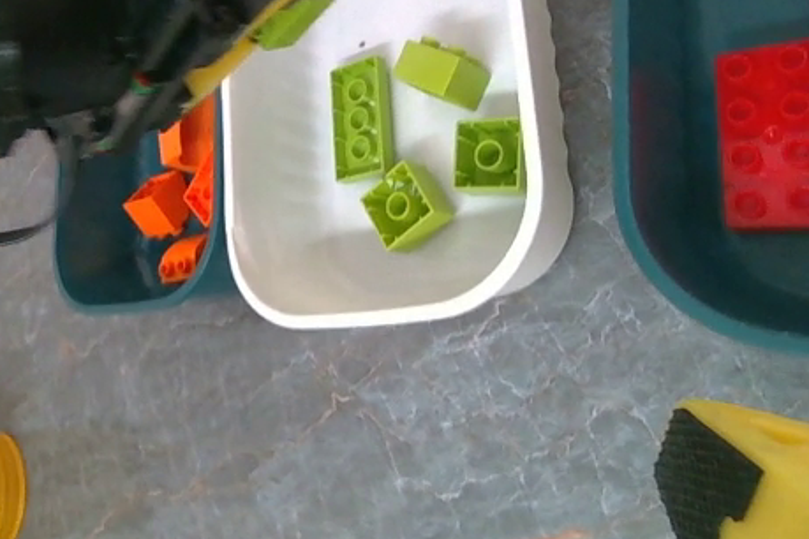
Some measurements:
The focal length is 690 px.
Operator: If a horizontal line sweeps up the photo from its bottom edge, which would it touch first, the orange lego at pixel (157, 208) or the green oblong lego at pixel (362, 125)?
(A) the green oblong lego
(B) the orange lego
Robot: B
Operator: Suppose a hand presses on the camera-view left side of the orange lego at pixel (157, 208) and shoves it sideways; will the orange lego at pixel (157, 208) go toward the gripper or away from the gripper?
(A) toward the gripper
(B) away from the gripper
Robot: A
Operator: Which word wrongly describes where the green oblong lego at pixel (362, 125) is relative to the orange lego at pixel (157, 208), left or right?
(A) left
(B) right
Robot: A
